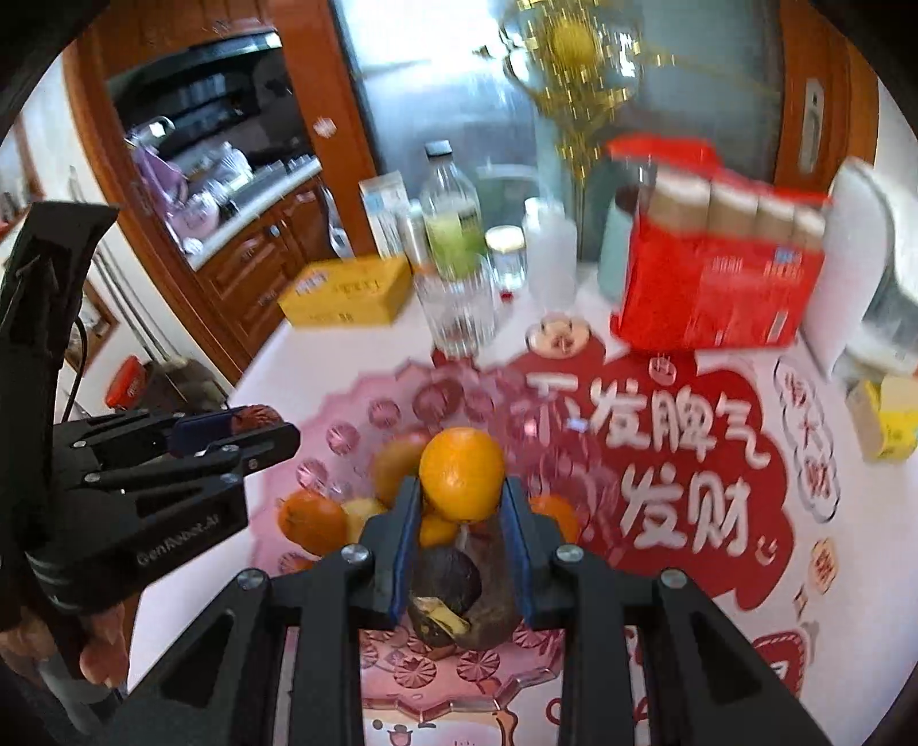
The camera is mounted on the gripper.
To grasp the big orange located at column 460, row 472, the gripper must open about 0.027 meters.
